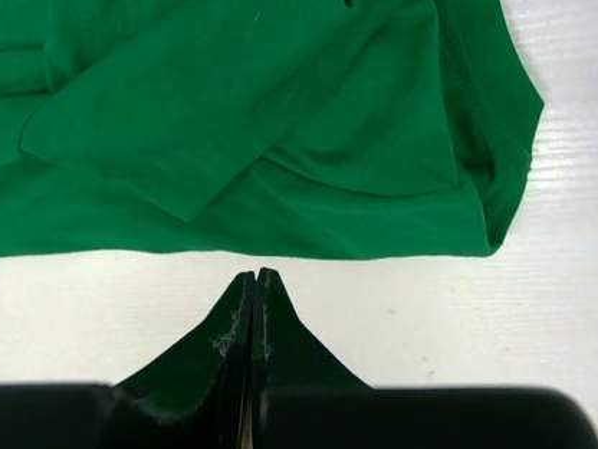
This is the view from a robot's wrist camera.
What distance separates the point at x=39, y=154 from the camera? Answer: ~0.234 meters.
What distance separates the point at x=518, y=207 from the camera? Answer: ~0.251 meters.
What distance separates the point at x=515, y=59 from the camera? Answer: ~0.226 meters.
